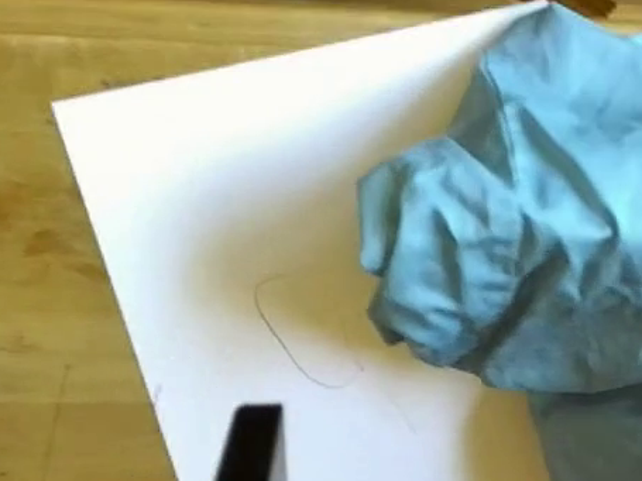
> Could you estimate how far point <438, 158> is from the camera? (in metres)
0.398 metres
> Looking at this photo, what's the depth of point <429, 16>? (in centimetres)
46.5 centimetres
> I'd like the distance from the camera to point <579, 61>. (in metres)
0.448 metres
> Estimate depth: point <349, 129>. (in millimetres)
479 millimetres
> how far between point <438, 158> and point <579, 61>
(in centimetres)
9.5 centimetres
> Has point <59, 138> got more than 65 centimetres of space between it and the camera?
no
